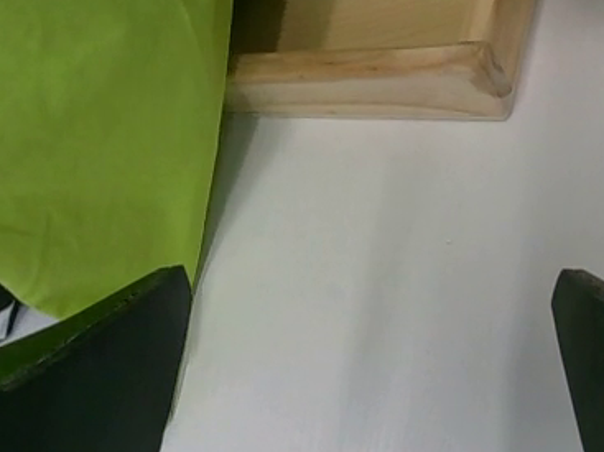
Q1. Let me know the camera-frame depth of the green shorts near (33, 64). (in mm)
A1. 287 millimeters

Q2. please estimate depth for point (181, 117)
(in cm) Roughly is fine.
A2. 35 centimeters

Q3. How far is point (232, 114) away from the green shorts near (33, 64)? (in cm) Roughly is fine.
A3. 15 centimeters

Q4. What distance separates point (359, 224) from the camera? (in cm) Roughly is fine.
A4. 35 centimeters

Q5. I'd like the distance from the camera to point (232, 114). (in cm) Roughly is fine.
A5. 42 centimeters

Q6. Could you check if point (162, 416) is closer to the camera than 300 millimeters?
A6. Yes

